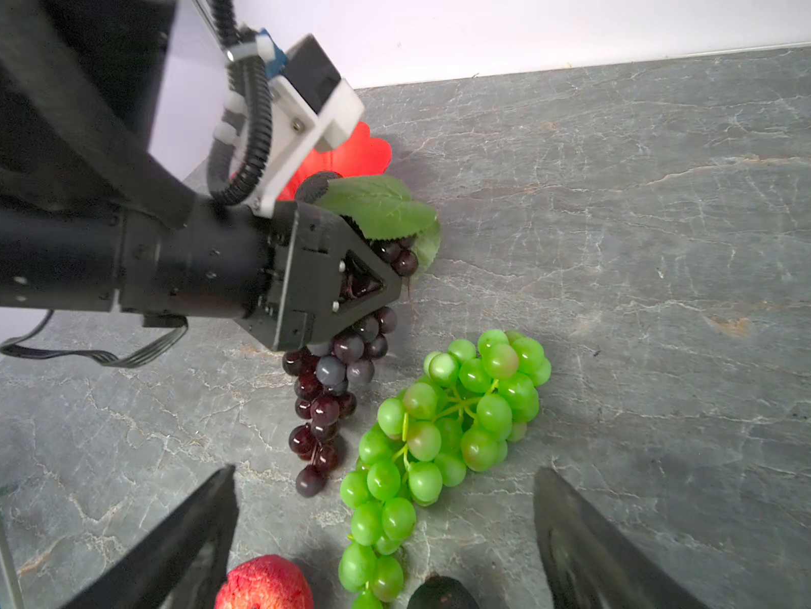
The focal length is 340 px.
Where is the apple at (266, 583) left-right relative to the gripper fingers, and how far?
Left: 60 millimetres

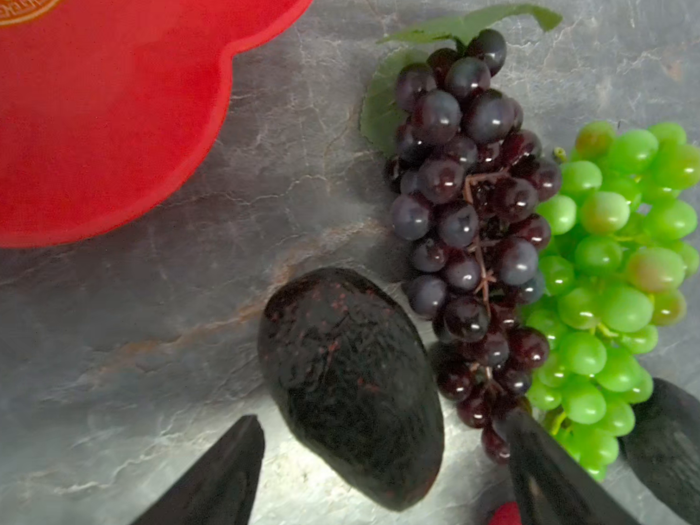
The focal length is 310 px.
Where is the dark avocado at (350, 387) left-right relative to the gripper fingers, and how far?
Left: 7 millimetres

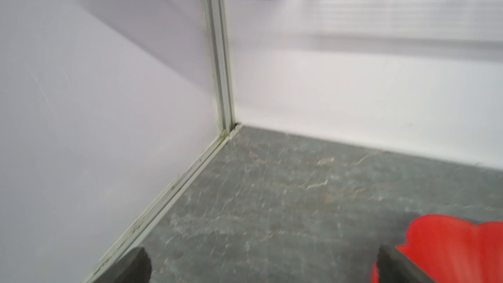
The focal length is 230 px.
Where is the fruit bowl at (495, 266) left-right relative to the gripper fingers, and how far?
Right: 249 millimetres

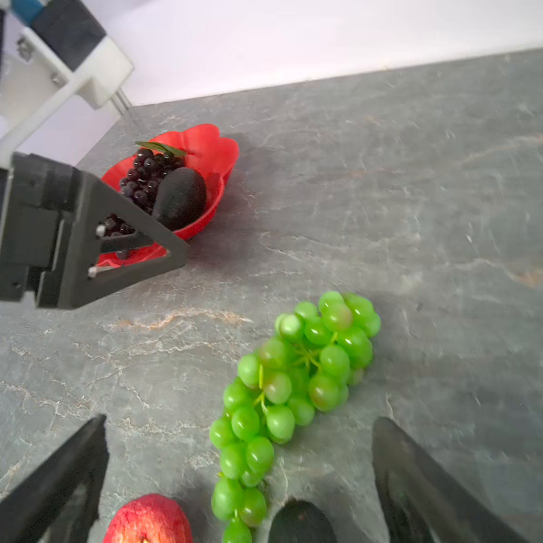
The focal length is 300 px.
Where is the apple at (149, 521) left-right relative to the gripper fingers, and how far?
Left: 53 millimetres

